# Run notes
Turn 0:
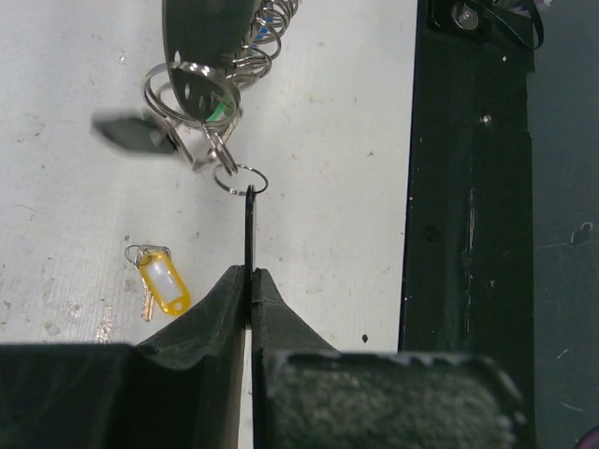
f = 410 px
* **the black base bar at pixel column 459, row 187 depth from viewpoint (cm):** 38.2
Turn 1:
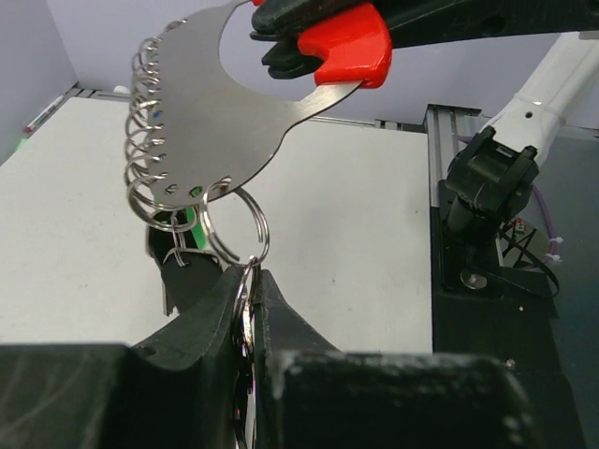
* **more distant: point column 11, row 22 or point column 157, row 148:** point column 11, row 22
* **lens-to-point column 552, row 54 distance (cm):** 43.7
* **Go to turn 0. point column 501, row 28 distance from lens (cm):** 43.0
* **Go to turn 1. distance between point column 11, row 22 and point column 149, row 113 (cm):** 77.6
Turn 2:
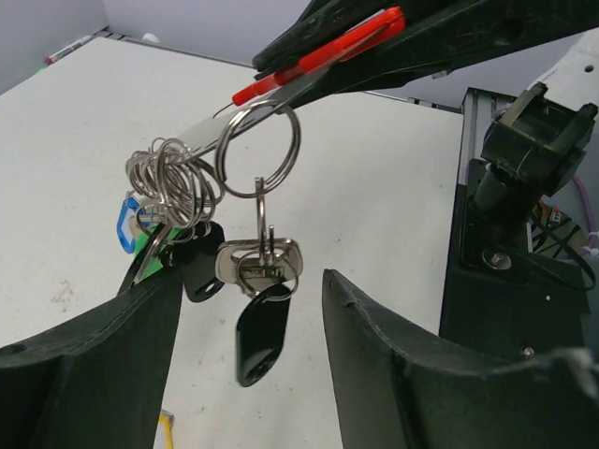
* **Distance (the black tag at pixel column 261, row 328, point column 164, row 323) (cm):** 3.1
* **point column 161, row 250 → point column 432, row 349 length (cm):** 9.0
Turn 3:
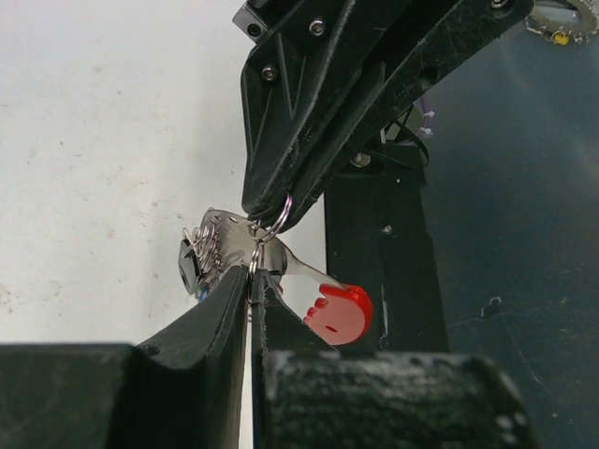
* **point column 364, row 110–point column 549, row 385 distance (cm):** 45.6
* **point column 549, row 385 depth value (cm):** 46.4
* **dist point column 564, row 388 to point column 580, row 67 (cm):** 54.0
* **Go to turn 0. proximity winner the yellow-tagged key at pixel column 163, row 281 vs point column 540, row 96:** yellow-tagged key at pixel column 163, row 281
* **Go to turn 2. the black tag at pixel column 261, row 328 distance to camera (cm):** 11.9
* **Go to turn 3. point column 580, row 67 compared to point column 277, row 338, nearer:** point column 277, row 338
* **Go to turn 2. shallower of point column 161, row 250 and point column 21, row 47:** point column 161, row 250
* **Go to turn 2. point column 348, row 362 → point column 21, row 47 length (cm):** 83.4
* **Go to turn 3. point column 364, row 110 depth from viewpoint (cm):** 15.1
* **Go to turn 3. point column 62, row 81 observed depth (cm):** 53.1
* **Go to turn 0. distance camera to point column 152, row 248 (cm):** 28.2
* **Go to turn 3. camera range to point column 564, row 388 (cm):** 46.6
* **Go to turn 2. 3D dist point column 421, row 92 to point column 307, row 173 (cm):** 34.0
